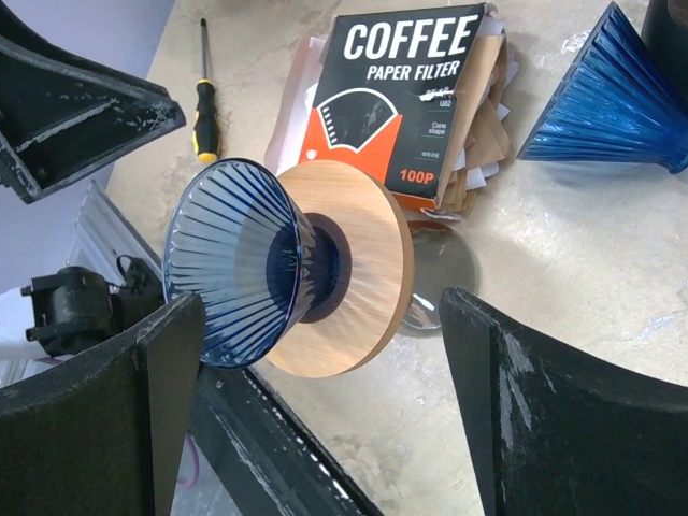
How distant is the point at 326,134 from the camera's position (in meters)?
0.387

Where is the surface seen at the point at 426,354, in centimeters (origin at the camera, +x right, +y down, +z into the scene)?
(6.4, 7.6, 37.0)

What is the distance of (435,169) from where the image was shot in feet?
1.063

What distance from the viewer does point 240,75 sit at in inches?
21.71

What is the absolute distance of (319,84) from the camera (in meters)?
0.398

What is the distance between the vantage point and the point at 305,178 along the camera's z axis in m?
0.275

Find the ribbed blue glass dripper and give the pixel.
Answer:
(232, 263)

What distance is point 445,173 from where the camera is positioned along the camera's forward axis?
1.077ft

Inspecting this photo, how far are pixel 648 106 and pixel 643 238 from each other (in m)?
0.082

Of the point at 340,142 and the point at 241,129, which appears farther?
the point at 241,129

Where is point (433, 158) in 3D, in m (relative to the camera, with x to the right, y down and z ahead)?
(0.061, -0.068, 0.327)

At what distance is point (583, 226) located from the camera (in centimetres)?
31.7

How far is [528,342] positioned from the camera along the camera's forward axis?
3.61 inches

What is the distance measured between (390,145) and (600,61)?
0.140m

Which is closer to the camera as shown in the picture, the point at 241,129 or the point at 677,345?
the point at 677,345

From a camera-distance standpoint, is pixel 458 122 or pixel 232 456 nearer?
pixel 458 122

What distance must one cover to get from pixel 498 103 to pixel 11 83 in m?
0.303

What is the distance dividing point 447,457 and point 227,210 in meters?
0.246
